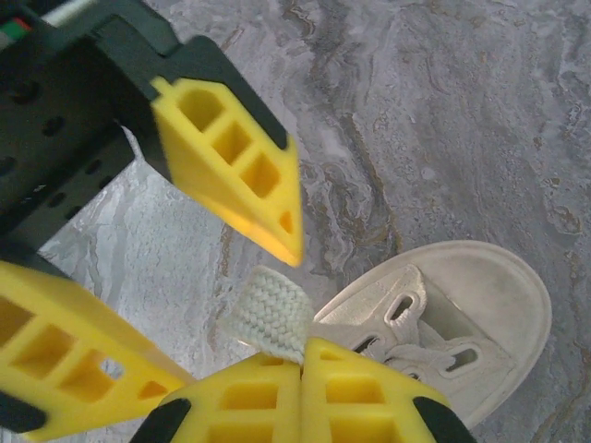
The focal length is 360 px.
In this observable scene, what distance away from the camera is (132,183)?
1.113 ft

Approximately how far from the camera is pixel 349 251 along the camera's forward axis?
264 mm

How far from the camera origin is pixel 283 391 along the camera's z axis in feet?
0.219

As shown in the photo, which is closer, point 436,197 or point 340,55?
point 436,197

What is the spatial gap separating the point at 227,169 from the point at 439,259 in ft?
0.478

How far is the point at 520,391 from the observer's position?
206 millimetres

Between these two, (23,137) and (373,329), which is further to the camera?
(373,329)

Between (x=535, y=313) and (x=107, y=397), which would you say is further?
(x=535, y=313)

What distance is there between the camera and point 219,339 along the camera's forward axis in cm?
25.9

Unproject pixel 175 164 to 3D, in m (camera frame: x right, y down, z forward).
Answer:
(-0.040, -0.019, 0.118)

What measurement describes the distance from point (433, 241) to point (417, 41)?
0.653 ft

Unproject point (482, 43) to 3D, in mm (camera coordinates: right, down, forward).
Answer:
(164, -157, 315)

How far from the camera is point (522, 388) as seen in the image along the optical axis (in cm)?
20.7

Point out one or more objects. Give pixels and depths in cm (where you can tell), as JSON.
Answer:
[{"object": "sneaker", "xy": [471, 315], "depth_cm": 18.1}, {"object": "flat white lace", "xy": [268, 315]}]

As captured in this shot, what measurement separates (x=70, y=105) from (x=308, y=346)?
9.0 centimetres

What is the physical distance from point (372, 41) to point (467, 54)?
0.087m

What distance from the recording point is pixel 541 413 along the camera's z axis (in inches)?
7.87

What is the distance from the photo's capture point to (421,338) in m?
0.180
